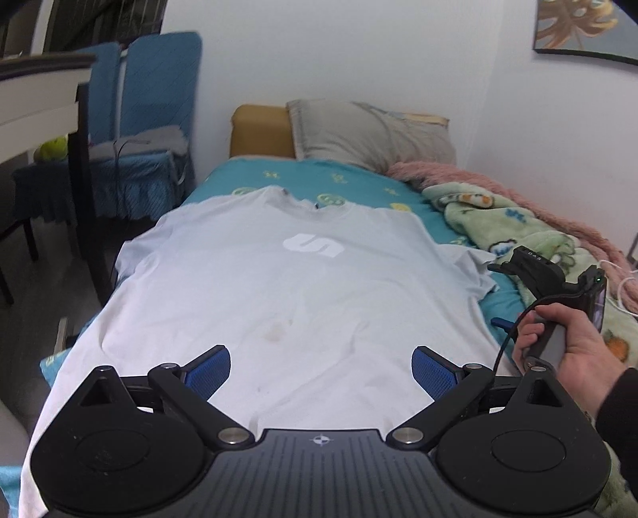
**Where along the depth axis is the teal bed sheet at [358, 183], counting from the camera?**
~86.2 centimeters

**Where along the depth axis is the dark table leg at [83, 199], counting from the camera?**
~56.3 centimeters

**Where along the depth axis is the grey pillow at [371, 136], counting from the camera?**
~97.3 centimeters

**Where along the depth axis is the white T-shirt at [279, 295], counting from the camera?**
~35.9 centimeters

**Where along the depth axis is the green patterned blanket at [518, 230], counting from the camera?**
~60.8 centimeters

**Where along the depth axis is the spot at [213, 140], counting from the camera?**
~113.0 centimeters

